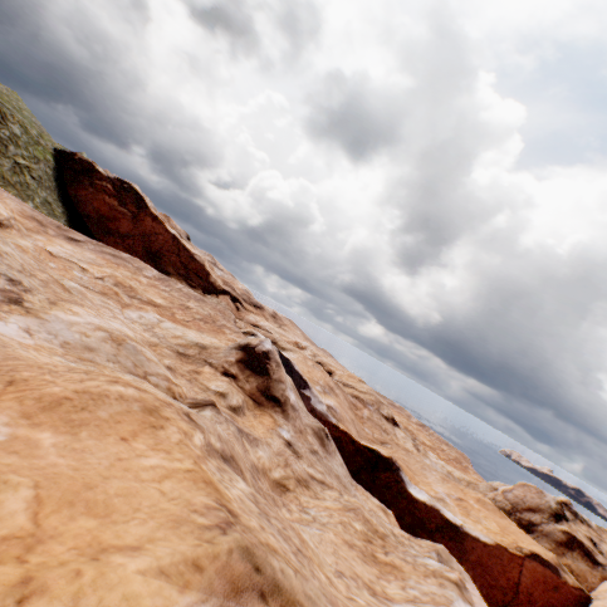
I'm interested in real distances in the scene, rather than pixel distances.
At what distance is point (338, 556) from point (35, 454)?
28.0 ft

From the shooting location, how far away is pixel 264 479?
1474 centimetres

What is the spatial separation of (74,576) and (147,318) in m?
21.0

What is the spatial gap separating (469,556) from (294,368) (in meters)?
16.5

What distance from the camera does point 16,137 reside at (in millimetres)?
39433

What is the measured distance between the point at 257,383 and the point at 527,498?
39396 millimetres

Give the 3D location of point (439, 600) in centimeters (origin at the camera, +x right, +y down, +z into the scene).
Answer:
(403, 891, 1223)

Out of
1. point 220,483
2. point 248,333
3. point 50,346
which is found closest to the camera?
point 220,483

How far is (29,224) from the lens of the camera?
2797 centimetres

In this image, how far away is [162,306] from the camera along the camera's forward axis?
28.1 metres

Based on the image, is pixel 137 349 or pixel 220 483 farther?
pixel 137 349

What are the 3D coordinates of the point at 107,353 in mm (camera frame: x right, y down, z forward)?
(-6874, 1778, 13640)

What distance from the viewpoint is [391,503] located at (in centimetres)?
2764

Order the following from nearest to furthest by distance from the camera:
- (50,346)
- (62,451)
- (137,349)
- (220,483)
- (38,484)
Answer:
(38,484), (62,451), (220,483), (50,346), (137,349)

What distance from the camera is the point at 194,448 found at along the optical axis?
29.9ft

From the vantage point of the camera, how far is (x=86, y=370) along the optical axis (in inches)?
395

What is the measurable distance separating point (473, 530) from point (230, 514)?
25.0 m

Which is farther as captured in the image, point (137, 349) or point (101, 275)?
point (101, 275)

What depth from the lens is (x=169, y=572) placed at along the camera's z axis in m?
5.17

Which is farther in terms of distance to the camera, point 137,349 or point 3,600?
point 137,349

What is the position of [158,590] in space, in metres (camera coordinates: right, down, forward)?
(-1.81, 3.57, 4.87)

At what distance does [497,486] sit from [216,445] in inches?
1967

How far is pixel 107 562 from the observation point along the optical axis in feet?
16.0
